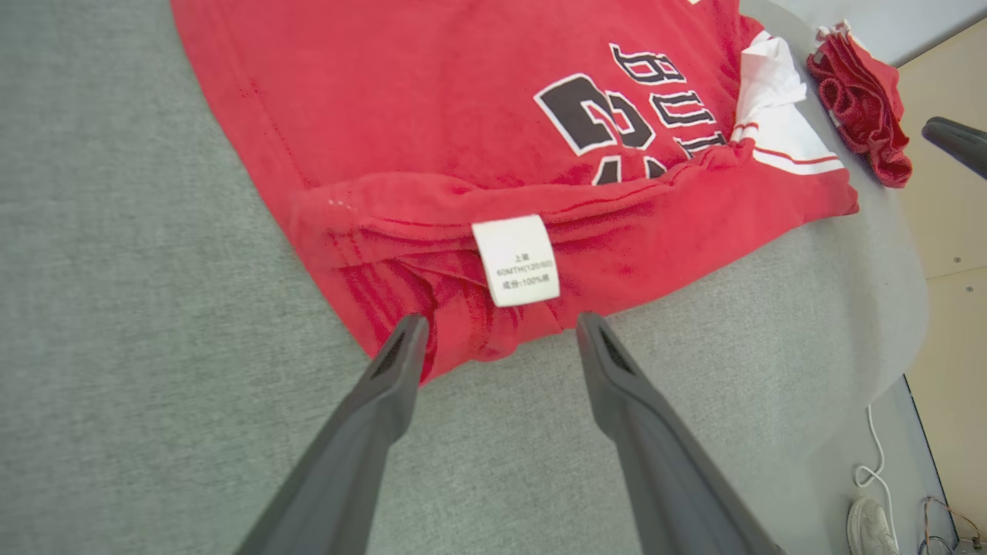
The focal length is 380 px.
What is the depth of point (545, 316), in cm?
15.3
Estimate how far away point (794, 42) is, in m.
0.41
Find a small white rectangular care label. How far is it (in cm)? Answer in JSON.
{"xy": [515, 260], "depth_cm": 12.6}
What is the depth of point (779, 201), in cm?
26.1
